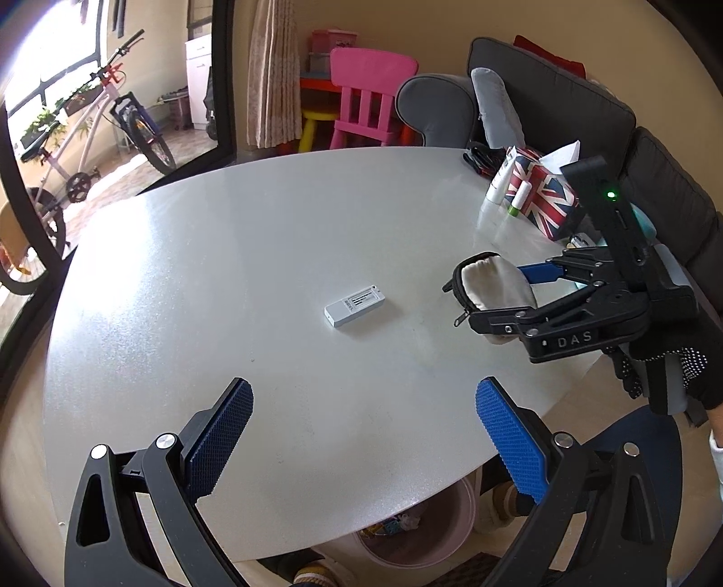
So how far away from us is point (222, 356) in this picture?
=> 21.6 cm
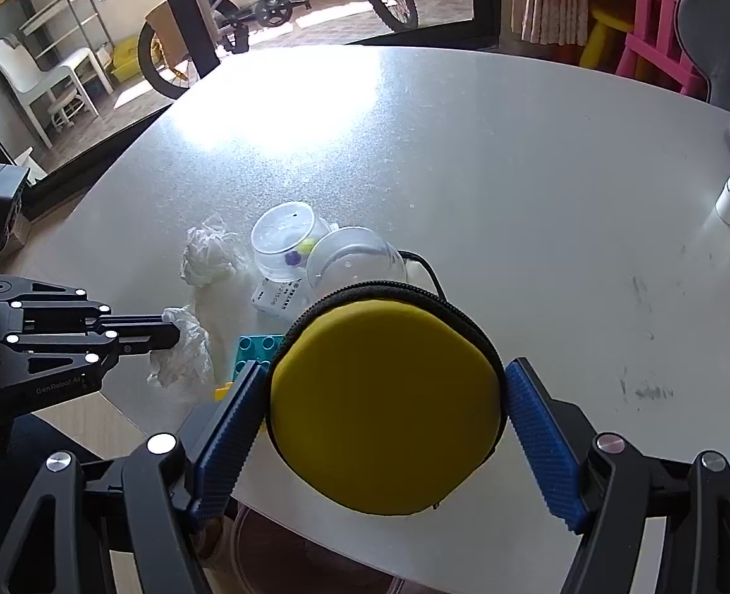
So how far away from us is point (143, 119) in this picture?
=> 123.6 cm
